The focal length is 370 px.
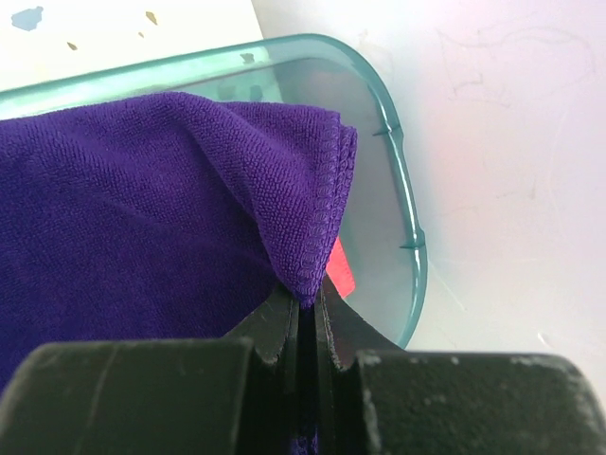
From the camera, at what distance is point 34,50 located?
0.675 ft

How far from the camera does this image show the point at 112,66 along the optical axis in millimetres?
229

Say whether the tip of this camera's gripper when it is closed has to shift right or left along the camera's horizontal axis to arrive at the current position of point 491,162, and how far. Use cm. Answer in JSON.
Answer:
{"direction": "right", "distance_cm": 12.5}

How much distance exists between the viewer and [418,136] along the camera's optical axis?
0.28 m

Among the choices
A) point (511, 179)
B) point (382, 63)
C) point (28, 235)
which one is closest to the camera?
point (28, 235)

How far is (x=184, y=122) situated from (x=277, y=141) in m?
0.04

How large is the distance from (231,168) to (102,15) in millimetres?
173

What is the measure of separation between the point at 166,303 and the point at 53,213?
0.188 feet

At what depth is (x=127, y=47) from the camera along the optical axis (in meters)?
0.23

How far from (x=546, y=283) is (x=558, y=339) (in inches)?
1.91

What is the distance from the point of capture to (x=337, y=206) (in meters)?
0.12

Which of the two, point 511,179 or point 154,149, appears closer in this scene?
point 154,149

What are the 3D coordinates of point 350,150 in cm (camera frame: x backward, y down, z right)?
(-12.8, -2.8, 1.4)

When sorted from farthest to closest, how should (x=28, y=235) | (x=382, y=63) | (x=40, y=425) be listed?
(x=382, y=63) > (x=28, y=235) > (x=40, y=425)

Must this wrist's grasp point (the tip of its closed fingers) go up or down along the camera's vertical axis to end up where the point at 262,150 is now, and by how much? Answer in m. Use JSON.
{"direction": "up", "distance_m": 0.046}

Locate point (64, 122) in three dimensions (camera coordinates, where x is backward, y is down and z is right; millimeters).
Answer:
(-144, -43, -96)

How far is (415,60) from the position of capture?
0.849ft

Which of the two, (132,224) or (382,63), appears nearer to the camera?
(132,224)

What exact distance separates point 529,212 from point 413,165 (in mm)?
92

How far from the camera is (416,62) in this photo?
10.19 inches

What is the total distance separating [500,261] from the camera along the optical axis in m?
0.28

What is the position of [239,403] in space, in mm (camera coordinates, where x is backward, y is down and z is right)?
(-33, 15, -6)

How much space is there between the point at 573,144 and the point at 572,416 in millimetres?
236

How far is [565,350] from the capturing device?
276 millimetres

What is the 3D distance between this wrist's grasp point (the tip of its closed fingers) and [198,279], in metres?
0.05

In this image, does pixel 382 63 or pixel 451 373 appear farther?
pixel 382 63

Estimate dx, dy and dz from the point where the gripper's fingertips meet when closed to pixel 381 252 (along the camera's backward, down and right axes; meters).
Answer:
(-0.191, 0.000, 0.066)
